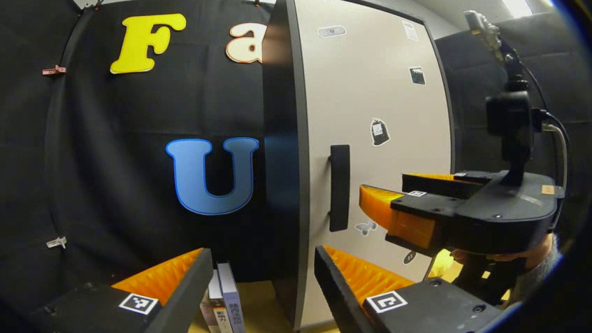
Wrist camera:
Depth estimate for the handle at pixel <338, 188>, please.
32.1 centimetres
What distance separates the cabinet at pixel <374, 99> from the camera?
35.3 centimetres
Kindly provide the distance between the handle at pixel <338, 188> and the cabinet at pixel <374, 99>.
18.2 centimetres
